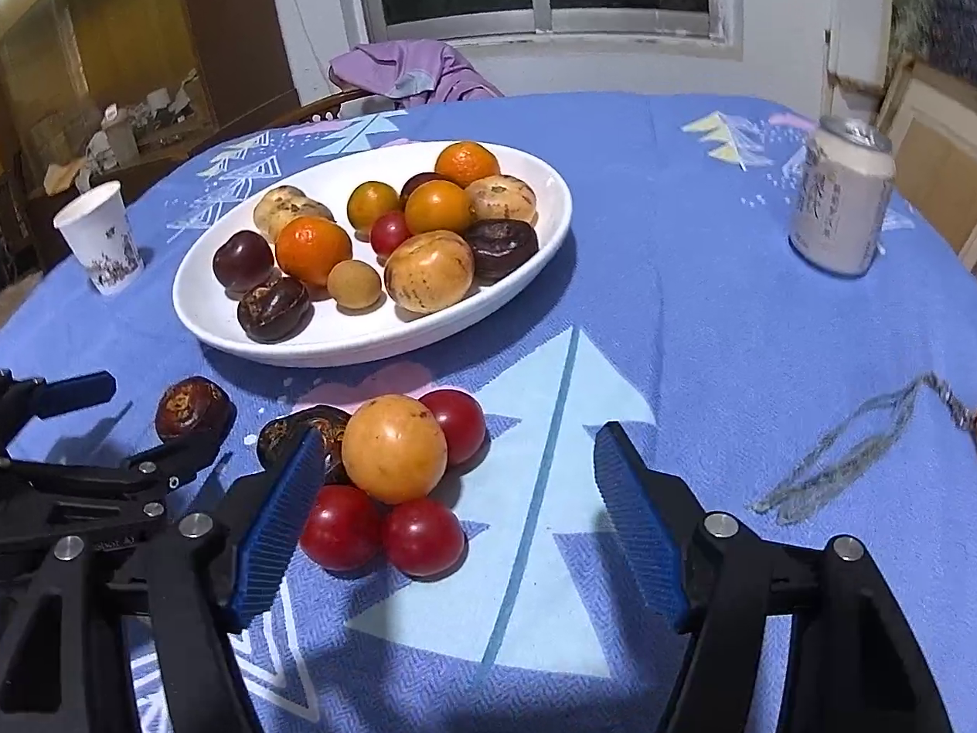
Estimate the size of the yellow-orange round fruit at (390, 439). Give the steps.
Physical size: about 3.6 cm
Endpoints: (380, 396), (406, 501)
Size in pixels = sqrt((406 - 380)^2 + (501 - 396)^2) = 108 px
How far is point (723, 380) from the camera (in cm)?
19.4
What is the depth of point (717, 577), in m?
0.061
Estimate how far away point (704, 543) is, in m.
0.069
